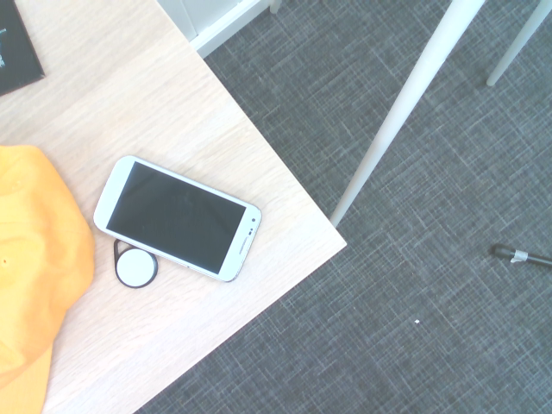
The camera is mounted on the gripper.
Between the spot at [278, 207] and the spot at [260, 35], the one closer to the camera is the spot at [278, 207].
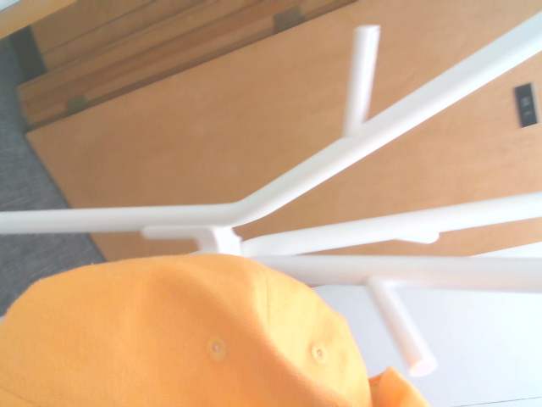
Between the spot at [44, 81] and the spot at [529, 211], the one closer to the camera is the spot at [529, 211].
